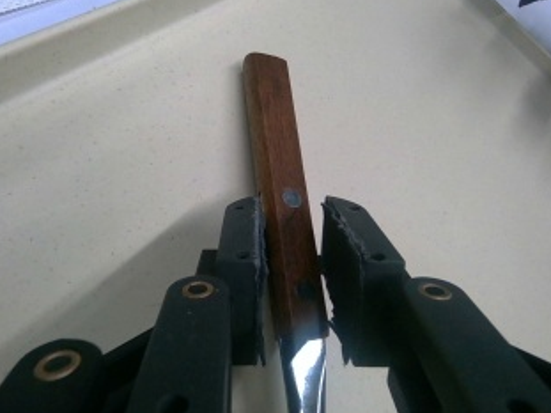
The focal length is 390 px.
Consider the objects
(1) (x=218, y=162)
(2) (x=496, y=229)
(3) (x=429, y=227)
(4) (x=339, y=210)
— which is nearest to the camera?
(4) (x=339, y=210)

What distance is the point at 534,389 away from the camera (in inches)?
1.94

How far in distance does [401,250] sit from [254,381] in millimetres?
76

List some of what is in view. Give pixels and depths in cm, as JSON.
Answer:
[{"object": "fork", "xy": [282, 195], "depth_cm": 10.0}]

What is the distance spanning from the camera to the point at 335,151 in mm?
151

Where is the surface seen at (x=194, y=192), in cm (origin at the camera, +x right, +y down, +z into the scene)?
(-2.5, -0.4, 11.5)

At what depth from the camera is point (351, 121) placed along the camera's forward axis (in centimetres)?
16.3

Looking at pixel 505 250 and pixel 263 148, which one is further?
pixel 505 250

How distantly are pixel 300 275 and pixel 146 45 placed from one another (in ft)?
0.306

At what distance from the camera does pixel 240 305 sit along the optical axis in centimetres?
7.2

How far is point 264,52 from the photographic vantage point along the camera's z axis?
154 millimetres

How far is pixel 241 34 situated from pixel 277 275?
105mm

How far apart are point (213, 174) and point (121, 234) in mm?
34

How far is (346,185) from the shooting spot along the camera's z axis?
14.5cm

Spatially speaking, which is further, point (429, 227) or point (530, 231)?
point (530, 231)

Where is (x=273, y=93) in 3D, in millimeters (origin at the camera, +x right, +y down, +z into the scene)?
(-1, -36, 121)

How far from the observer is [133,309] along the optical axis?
94mm

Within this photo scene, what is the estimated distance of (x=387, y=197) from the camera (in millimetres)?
153
